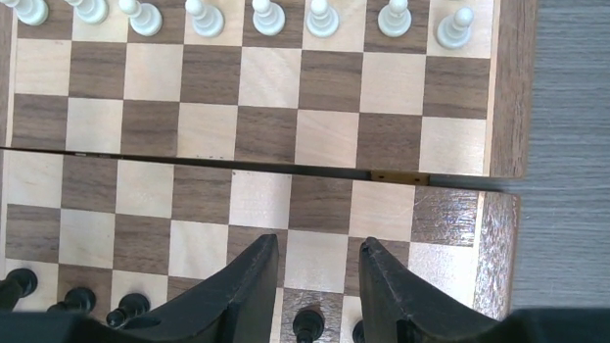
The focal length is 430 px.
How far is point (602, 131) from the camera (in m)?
0.225
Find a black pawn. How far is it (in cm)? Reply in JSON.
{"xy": [308, 325], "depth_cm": 20.6}
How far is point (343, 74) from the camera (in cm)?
20.9
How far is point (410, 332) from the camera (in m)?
0.066
